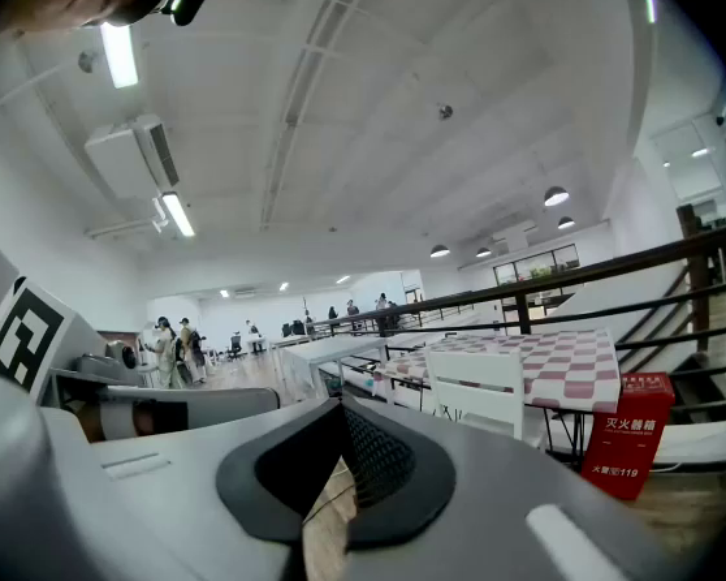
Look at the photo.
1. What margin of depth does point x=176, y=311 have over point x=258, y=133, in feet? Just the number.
6.2
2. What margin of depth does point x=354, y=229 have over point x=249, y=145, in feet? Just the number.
9.0
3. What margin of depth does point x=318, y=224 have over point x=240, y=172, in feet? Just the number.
6.7
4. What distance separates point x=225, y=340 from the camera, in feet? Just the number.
14.5
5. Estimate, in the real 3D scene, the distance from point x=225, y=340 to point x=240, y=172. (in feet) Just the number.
13.7
